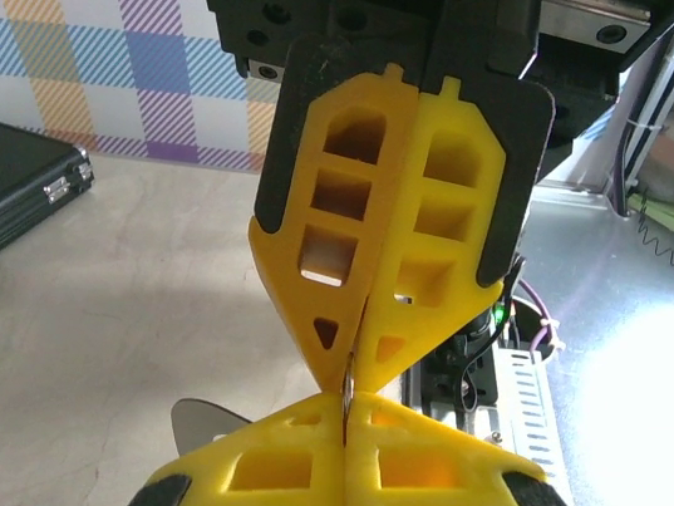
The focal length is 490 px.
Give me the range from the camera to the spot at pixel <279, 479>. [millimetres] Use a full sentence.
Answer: Measured from the camera, the spot at pixel <279, 479> is 73 mm away.
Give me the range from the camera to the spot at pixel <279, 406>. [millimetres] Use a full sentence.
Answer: Measured from the camera, the spot at pixel <279, 406> is 444 mm away.
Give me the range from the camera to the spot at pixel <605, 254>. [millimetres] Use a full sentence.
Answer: Measured from the camera, the spot at pixel <605, 254> is 630 mm away.
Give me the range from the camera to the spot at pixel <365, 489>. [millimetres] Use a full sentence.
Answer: Measured from the camera, the spot at pixel <365, 489> is 62 mm away.
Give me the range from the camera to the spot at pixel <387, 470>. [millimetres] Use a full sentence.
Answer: Measured from the camera, the spot at pixel <387, 470> is 73 mm away.
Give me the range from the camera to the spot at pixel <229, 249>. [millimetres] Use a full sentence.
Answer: Measured from the camera, the spot at pixel <229, 249> is 597 mm away.
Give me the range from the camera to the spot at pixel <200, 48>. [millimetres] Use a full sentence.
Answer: From the lens, the spot at pixel <200, 48> is about 697 mm away.
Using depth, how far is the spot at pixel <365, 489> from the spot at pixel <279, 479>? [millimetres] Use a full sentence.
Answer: In the real scene, the spot at pixel <365, 489> and the spot at pixel <279, 479> are separated by 17 mm, point to point.
